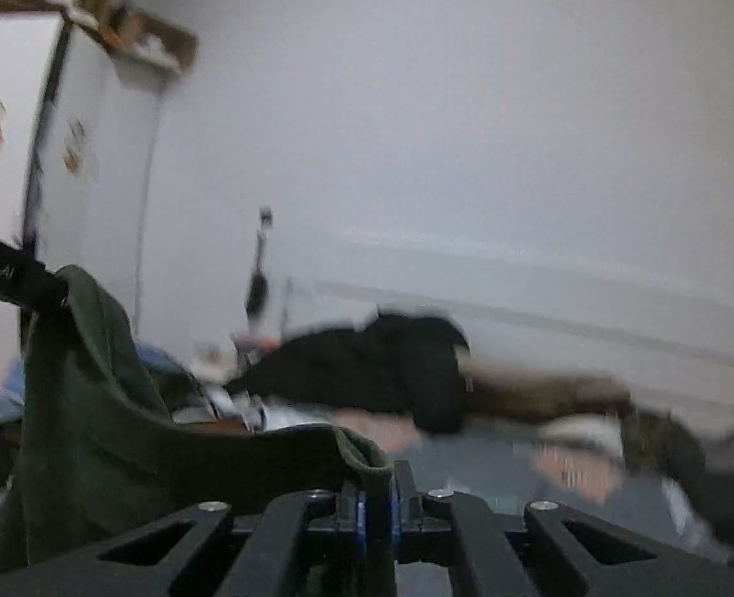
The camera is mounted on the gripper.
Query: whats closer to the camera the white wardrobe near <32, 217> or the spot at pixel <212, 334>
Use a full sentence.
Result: Between the white wardrobe near <32, 217> and the spot at pixel <212, 334>, the lens is nearest to the white wardrobe near <32, 217>.
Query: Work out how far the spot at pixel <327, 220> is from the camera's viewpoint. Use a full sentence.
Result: The spot at pixel <327, 220> lies at roughly 1.88 m from the camera.
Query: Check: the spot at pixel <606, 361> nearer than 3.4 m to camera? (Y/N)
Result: Y.
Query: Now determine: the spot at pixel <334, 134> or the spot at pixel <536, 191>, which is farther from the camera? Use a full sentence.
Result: Of the spot at pixel <334, 134> and the spot at pixel <536, 191>, the more remote from the camera is the spot at pixel <334, 134>.
